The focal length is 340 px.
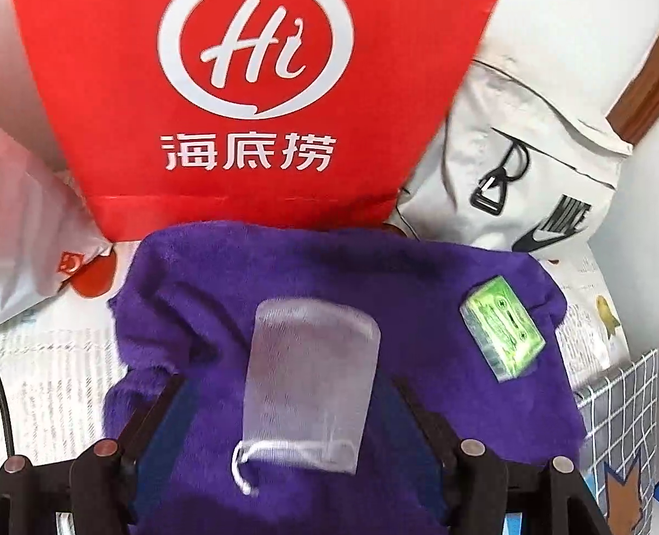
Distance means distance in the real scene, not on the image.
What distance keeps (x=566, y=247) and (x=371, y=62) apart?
12.98 inches

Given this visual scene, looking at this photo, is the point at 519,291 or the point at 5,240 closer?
the point at 5,240

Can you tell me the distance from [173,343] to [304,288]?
9.6cm

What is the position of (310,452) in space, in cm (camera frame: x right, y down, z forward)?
(-0.8, 10.2, 16.7)

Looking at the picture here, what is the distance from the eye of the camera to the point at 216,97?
14.0cm

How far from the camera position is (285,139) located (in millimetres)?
172

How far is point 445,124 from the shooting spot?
0.23m

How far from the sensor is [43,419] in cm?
14.2

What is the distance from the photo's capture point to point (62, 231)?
184 mm

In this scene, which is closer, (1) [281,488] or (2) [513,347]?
(1) [281,488]

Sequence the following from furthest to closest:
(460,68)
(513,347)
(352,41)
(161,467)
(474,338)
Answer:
(474,338) → (513,347) → (460,68) → (352,41) → (161,467)

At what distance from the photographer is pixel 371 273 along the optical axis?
0.25 meters

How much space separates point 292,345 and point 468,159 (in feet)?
0.62

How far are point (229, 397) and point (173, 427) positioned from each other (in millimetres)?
106

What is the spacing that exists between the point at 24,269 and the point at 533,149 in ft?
1.24

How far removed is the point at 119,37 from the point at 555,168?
12.43 inches

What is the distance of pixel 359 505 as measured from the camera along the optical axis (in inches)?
6.65

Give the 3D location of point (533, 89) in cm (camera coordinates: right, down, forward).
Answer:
(15.8, -13.6, 19.4)

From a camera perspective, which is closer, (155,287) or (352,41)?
(352,41)

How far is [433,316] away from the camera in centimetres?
25.7

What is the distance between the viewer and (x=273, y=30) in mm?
116

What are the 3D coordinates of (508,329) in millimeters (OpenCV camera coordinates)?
(146, 46, 241)

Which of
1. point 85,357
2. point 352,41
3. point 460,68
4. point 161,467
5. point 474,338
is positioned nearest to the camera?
point 161,467
